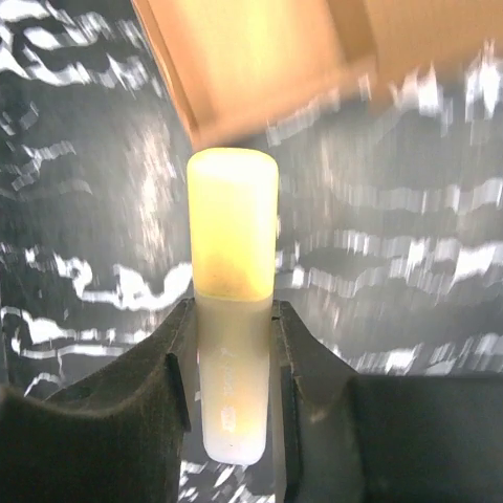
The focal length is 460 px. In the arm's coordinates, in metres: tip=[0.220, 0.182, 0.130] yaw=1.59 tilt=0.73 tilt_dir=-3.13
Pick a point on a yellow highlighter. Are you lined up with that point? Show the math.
Yellow highlighter: at (232, 173)
Spot straight below the gripper: (235, 309)
Error right in the picture ~ 0.001 m
Error up in the picture ~ 0.044 m
Picture right, in the arm's axes = (cos(yaw), sin(yaw)) = (cos(1.59), sin(1.59)) = (-0.019, 1.000)
Picture up, in the arm's axes = (-sin(yaw), cos(yaw)) = (-1.000, -0.019)
Move = error right * picture right + error up * picture up = 0.001 * (-0.019, 1.000) + 0.044 * (-1.000, -0.019) = (-0.044, 0.000) m
New position = tip + move = (0.220, 0.182) + (-0.044, 0.000) = (0.176, 0.182) m
Distance to move = sqrt((-0.044)**2 + 0.000**2) = 0.044 m
Lined up (within 0.02 m)? 0.044 >= 0.02, so no
